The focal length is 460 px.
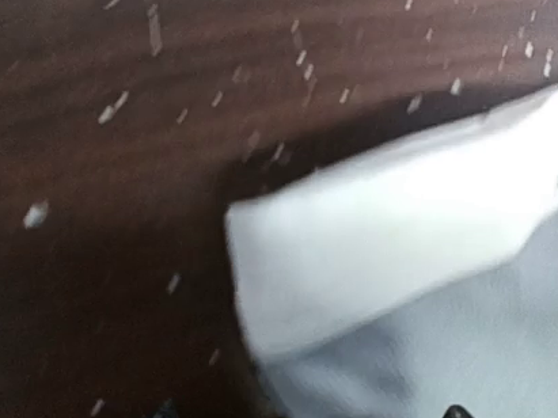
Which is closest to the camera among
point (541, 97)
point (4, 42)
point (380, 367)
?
point (4, 42)

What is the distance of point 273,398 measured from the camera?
0.108m

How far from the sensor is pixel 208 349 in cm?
10.3

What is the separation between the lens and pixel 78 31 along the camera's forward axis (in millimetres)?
94

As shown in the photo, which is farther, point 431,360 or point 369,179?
point 431,360

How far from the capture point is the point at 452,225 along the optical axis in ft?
0.349

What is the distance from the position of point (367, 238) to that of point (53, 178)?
7.0cm

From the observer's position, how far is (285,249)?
3.72 inches

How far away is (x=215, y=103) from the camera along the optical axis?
0.346 feet

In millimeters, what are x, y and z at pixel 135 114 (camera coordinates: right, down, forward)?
(-33, -21, 99)

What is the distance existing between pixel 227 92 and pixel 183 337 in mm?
58

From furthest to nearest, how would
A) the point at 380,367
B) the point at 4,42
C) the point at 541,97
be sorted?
the point at 541,97, the point at 380,367, the point at 4,42

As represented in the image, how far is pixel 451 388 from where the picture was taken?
0.122 metres

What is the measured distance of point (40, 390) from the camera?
88mm

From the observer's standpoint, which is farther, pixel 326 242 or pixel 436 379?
pixel 436 379

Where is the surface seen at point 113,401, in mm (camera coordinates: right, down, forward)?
(-38, 44, 95)

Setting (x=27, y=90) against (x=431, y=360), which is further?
(x=431, y=360)

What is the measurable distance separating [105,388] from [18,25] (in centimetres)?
8.6

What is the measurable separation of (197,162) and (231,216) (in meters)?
0.015

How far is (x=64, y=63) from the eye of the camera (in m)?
0.093

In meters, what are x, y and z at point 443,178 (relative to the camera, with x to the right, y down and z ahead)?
(0.038, -0.007, 0.102)

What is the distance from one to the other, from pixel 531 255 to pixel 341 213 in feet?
0.282

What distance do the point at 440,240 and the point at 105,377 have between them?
0.280 ft
